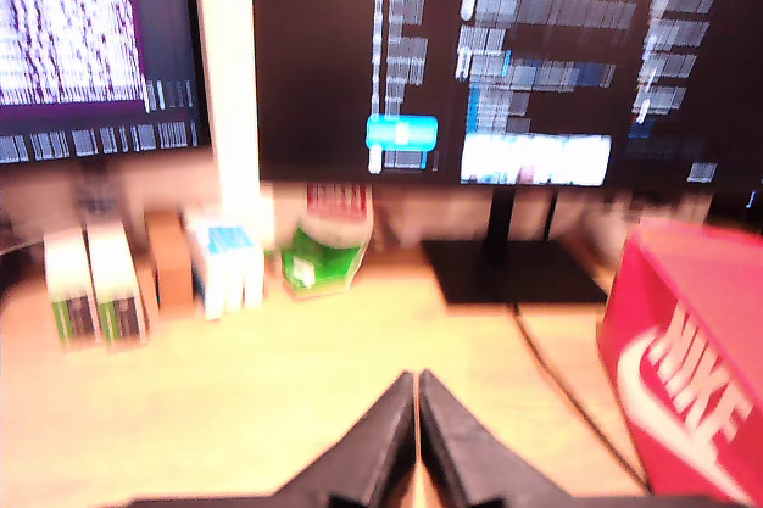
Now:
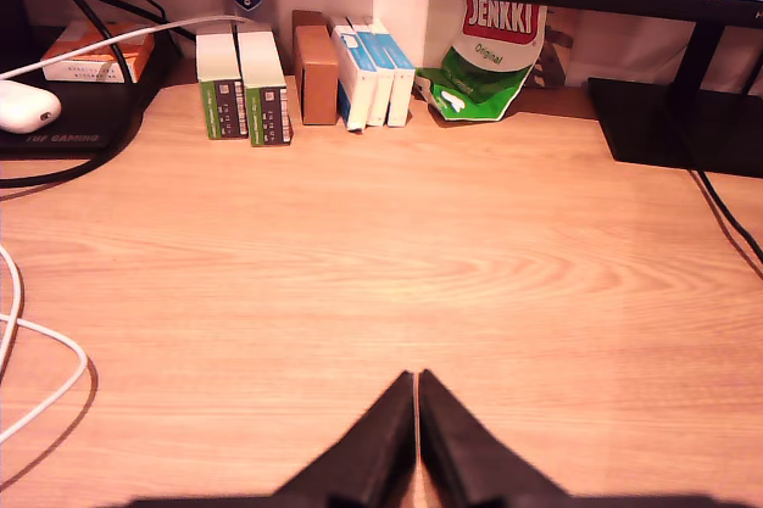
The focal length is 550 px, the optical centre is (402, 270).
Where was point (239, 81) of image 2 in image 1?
[92, 296]
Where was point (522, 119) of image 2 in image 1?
[367, 286]
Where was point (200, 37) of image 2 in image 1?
[49, 250]
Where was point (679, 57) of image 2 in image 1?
[488, 217]
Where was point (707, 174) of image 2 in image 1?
[521, 319]
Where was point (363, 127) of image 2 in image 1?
[221, 315]
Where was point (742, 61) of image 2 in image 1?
[537, 214]
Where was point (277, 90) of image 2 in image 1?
[131, 300]
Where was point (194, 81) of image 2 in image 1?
[45, 292]
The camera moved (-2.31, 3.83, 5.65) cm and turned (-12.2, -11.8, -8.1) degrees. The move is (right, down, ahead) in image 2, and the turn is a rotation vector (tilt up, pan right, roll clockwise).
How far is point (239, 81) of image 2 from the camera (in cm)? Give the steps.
Same point in image 1: (92, 296)
Lens distortion: small
Without the rotation = (92, 296) rotated by (12.2, 11.8, 8.1) degrees = (230, 147)
Parallax in y = 147 - 81 = 66 px
Pixels from centre = 147 - 270 = -123 px
Depth = (focal length × move down - pixels from centre × move ahead) / parallax = (550 × 3.83 - (-123) × 5.65) / 66 = (2106.5 - (-694.95)) / 66 = 2801.45 / 66 = 42.4 cm
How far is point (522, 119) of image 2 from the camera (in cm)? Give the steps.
Same point in image 1: (367, 286)
Lens distortion: small
Without the rotation = (367, 286) rotated by (12.2, 11.8, 8.1) degrees = (488, 170)
Parallax in y = 170 - 119 = 51 px
Pixels from centre = 170 - 270 = -100 px
Depth = (focal length × move down - pixels from centre × move ahead) / parallax = (550 × 3.83 - (-100) × 5.65) / 51 = (2106.5 - (-565)) / 51 = 2671.5 / 51 = 52.4 cm
